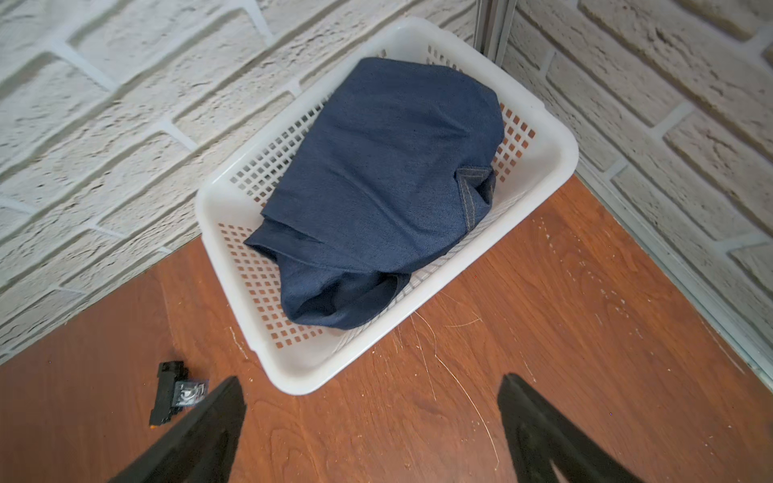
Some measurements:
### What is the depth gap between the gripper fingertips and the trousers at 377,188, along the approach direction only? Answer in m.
0.218 m

